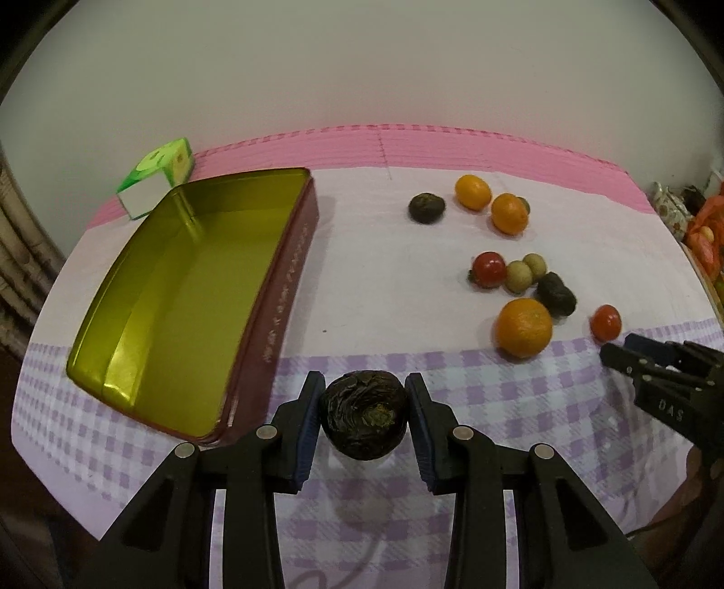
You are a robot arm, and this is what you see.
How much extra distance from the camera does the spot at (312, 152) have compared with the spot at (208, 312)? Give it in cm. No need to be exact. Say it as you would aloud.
fifteen centimetres
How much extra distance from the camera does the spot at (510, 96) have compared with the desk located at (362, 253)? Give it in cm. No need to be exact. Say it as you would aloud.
ten centimetres
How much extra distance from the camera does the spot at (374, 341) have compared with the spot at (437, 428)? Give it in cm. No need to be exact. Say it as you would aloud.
ten centimetres
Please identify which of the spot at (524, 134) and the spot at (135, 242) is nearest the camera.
the spot at (135, 242)
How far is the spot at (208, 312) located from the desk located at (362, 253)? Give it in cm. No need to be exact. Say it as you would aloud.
fourteen centimetres
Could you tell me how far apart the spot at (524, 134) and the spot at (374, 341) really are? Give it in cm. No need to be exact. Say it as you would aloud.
fifty centimetres
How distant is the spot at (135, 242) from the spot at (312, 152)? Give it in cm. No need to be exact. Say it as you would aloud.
twenty-six centimetres
